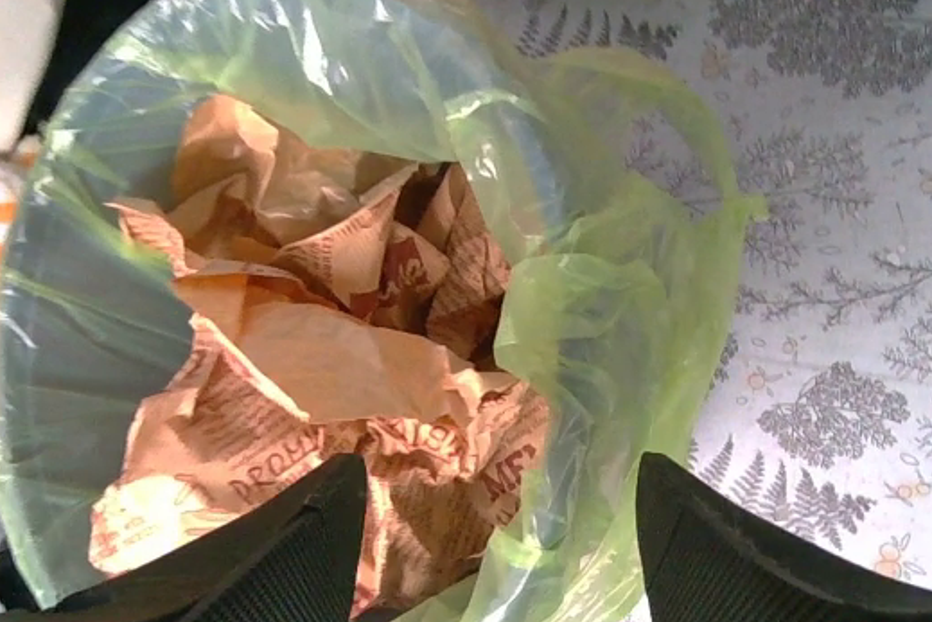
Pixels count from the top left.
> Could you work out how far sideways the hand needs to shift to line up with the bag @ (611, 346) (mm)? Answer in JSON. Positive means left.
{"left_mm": -31}
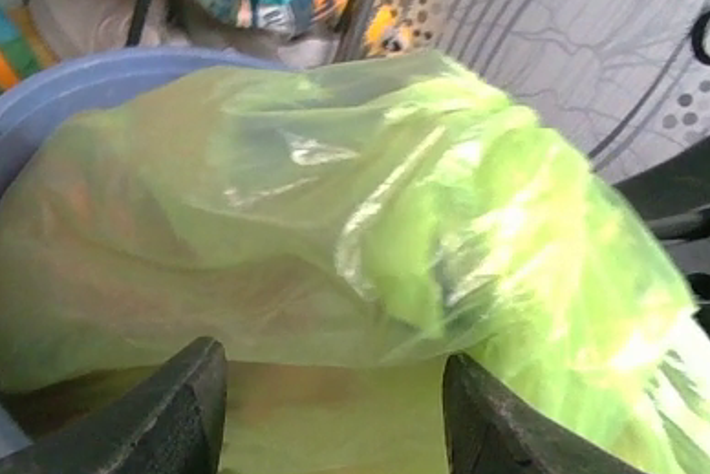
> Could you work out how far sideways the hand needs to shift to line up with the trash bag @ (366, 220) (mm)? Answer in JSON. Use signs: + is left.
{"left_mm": -7}
